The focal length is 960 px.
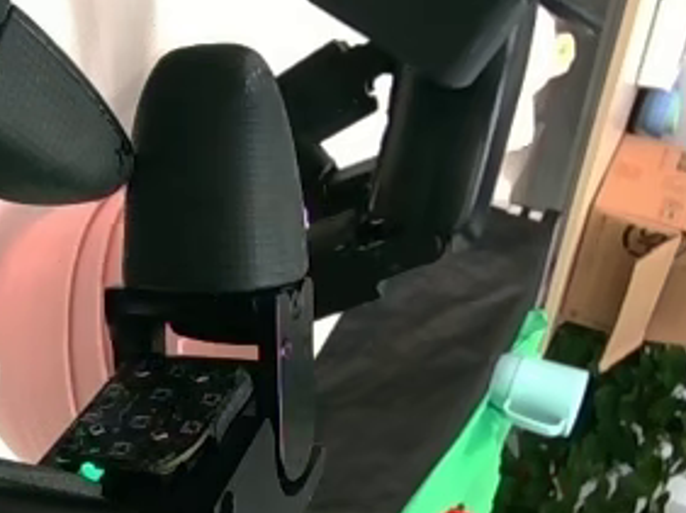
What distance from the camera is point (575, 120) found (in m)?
1.79

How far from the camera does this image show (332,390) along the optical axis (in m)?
1.02

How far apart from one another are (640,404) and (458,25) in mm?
3902

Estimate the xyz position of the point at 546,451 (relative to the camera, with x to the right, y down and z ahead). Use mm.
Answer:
(776, 761, 3869)

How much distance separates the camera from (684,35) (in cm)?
193.5

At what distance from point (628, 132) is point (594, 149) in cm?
36.2

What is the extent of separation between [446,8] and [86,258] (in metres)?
0.16

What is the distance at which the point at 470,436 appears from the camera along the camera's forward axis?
3.441ft

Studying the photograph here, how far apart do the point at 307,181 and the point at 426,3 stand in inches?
5.92

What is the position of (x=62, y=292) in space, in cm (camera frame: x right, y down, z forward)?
(-9.9, 1.3, 33.1)

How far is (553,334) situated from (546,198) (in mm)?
480

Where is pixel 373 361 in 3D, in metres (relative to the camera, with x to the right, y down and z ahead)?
(0.030, 0.113, 1.043)

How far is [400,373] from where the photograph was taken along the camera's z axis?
103.7 centimetres

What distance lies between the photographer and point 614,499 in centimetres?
383.0

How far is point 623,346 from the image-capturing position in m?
2.14

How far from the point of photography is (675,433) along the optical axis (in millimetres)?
3910

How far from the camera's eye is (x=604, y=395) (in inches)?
153.40
